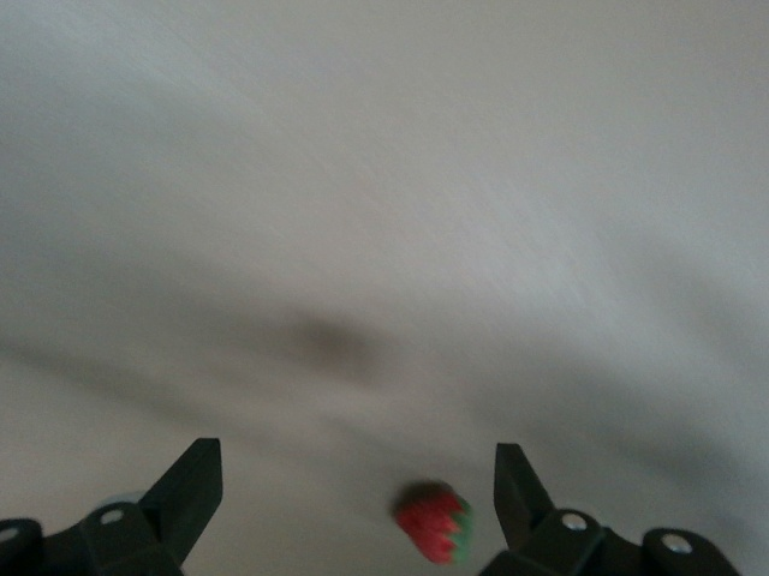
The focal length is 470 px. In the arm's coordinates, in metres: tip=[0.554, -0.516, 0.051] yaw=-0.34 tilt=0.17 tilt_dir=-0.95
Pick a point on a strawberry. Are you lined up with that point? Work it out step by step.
Strawberry: pixel (435, 522)
Where the gripper would land: (349, 401)
Gap right in the picture ≈ 0.038 m
Gap up in the picture ≈ -0.057 m
Picture right, in the arm's axes = (cos(yaw), sin(yaw)) = (cos(-0.34), sin(-0.34)) = (0.943, -0.333)
Picture up, in the arm's axes = (-sin(yaw), cos(yaw)) = (0.333, 0.943)
Move = gap right · picture right + gap up · picture up = 0.038 · (0.943, -0.333) + (-0.057) · (0.333, 0.943) = (0.017, -0.066) m
Goal = tip + move = (0.554, -0.516) + (0.017, -0.066) = (0.571, -0.582) m
Length of the move = √(0.017² + (-0.066)²) = 0.068 m
Lined up (within 0.02 m)? 0.068 ≥ 0.02, so no
